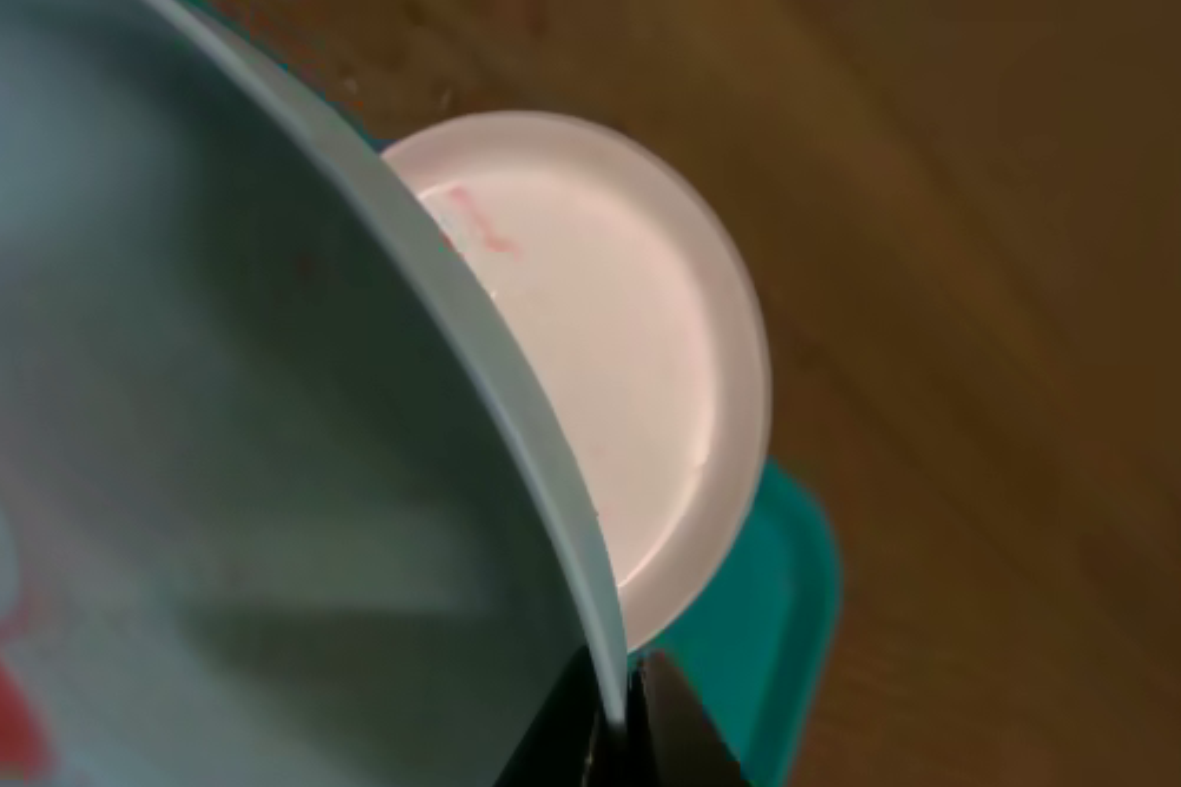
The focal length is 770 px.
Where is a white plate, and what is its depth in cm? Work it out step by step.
Location: (628, 392)
Edges: (513, 110), (732, 546)
Size in the image = sqrt((732 - 513)^2 + (546 - 110)^2) = 488 px
Actual size ≈ 16.4 cm
Distance = focal length * actual size / size in the image = 770 * 16.4 / 488 = 25.9 cm
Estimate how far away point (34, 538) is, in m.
0.137
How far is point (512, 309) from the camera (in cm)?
26.0
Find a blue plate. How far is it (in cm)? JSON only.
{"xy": [180, 460], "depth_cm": 12.7}
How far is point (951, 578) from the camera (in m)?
0.456
